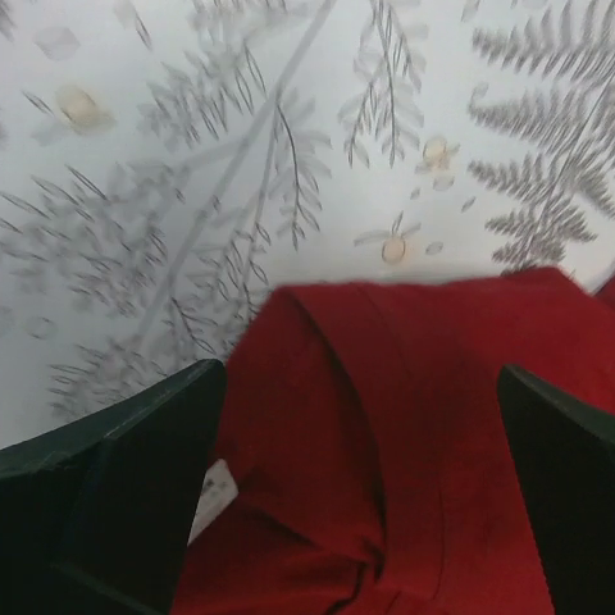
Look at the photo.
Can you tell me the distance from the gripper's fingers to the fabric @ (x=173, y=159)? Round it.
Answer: about 3in
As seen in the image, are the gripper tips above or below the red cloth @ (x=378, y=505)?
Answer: above
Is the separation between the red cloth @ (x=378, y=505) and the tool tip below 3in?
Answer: yes
